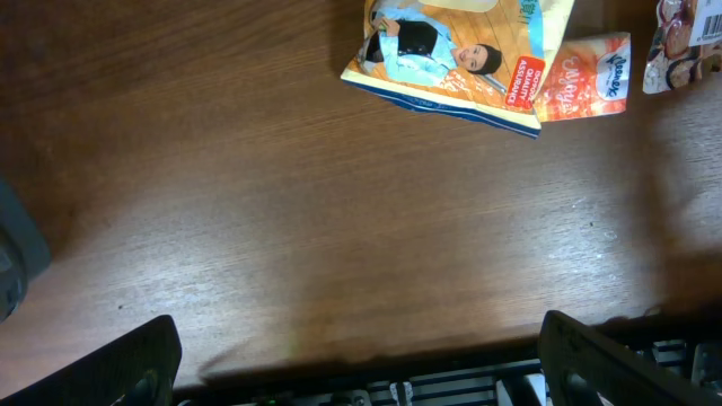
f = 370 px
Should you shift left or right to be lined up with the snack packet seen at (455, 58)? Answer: I'd say right.
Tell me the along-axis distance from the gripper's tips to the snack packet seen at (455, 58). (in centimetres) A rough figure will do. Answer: About 16 cm, forward only.
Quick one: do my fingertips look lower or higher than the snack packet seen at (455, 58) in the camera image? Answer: The fingertips are lower in the camera image.
